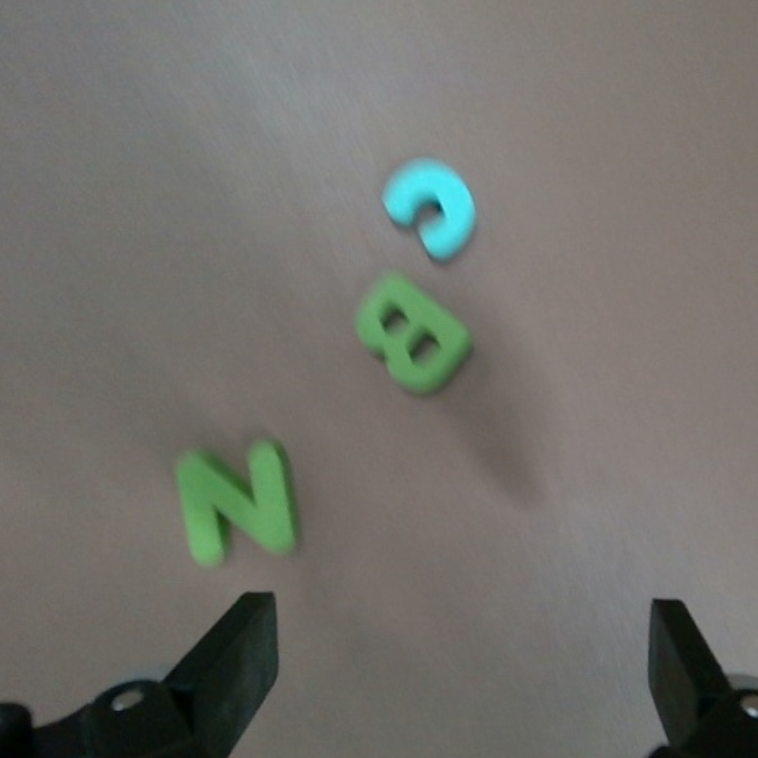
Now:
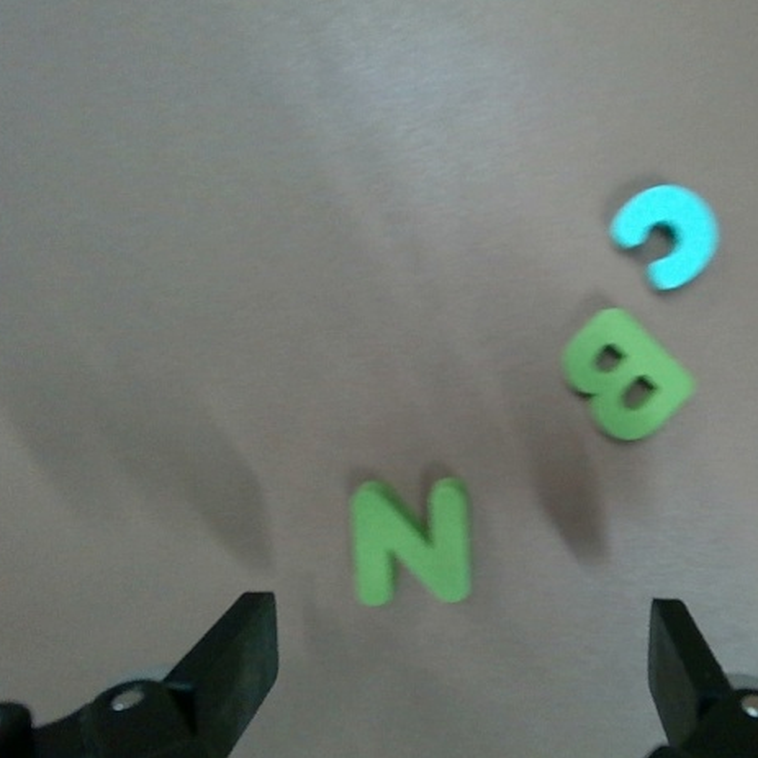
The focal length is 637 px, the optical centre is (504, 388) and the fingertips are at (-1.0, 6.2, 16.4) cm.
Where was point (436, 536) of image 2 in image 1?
[259, 494]
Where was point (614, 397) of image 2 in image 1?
[403, 353]
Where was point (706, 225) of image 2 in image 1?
[461, 195]
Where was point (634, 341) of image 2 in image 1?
[414, 301]
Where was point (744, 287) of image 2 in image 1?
[507, 248]
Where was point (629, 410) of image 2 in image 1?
[419, 364]
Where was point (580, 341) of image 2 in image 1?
[367, 304]
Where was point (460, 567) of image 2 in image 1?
[286, 521]
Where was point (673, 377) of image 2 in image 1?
[450, 330]
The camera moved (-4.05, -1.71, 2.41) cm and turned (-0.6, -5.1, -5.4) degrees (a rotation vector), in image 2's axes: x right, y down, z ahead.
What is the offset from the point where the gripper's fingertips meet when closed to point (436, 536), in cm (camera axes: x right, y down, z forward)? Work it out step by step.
Match in image 1: (259, 494)
Lens distortion: small
Without the rotation = (259, 494) rotated by (0.6, 5.1, 5.4) degrees = (314, 464)
Parallax in x = 314 - 436 = -122 px
Pixels from centre = 314 - 504 = -190 px
Depth = (focal length * move right - pixels from centre * move ahead) / parallax = (637 * (-4.05) - (-190) * 2.41) / (-122) = (-2579.85 - (-457.9)) / (-122) = -2121.95 / (-122) = 17.4 cm
Right of the camera = (x - centre x) * depth / focal length = (436 - 504) * 17.4 / 637 = -1.9 cm
Down from the camera = (y - centre y) * depth / focal length = (536 - 388) * 17.4 / 637 = 4.0 cm
From the fingertips = (right, down, depth) - fingertips = (-1.9, 4.0, 17.4) - (-1.0, 6.2, 16.4) = (-0.9, -2.2, 1.0) cm
Between the fingers? no
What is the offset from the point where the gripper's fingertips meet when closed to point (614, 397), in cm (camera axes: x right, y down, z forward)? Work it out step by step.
Match in image 1: (403, 353)
Lens distortion: small
Without the rotation = (403, 353) rotated by (0.6, 5.1, 5.4) degrees = (464, 340)
Parallax in x = 464 - 614 = -150 px
Pixels from centre = 464 - 504 = -40 px
Depth = (focal length * move right - pixels from centre * move ahead) / parallax = (637 * (-4.05) - (-40) * 2.41) / (-150) = (-2579.85 - (-96.4)) / (-150) = -2483.45 / (-150) = 16.6 cm
Right of the camera = (x - centre x) * depth / focal length = (614 - 504) * 16.6 / 637 = 2.9 cm
Down from the camera = (y - centre y) * depth / focal length = (397 - 388) * 16.6 / 637 = 0.2 cm
From the fingertips = (right, down, depth) - fingertips = (2.9, 0.2, 16.6) - (-1.0, 6.2, 16.4) = (3.9, -6.0, 0.2) cm
Between the fingers? no
